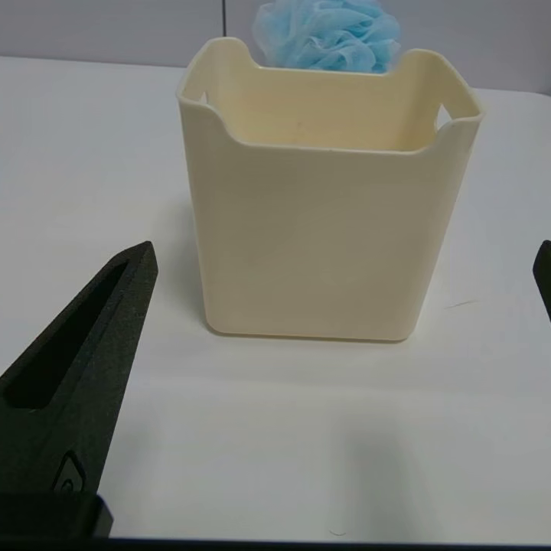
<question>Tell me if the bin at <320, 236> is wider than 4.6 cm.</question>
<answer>Yes</answer>
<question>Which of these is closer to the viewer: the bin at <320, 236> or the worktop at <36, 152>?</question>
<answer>The bin</answer>
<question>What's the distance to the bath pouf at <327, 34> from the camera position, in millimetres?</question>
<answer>448 mm</answer>
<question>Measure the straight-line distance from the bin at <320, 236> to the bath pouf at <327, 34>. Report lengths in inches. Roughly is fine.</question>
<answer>12 in</answer>
